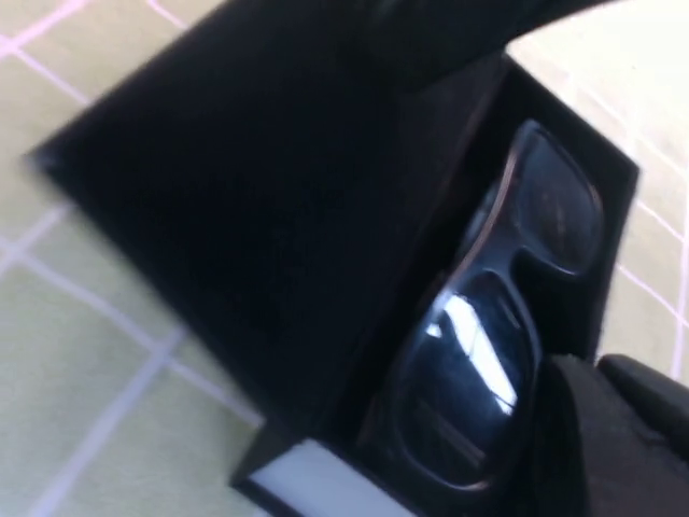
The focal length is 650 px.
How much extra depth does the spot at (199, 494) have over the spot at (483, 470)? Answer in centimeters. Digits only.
4.2
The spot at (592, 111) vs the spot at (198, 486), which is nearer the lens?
spot at (198, 486)
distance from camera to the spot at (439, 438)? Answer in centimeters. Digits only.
10.2
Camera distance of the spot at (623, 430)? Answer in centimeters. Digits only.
9.0
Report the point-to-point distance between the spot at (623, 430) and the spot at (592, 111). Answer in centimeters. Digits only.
25.5
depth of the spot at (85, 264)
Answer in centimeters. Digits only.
15.5
